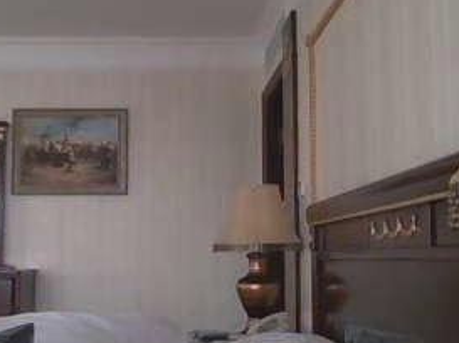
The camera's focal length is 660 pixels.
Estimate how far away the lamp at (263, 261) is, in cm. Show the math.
True span: about 57.1 cm
Opposite edges: (235, 192), (280, 302)
Apparent span = sqrt((280 - 235)^2 + (302 - 192)^2) = 119 px
Distance = focal length * true span / apparent span = 660 * 57.1 / 119 = 316.7 cm
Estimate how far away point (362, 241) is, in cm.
207.4
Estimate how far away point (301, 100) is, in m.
3.263
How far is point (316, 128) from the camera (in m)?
2.912
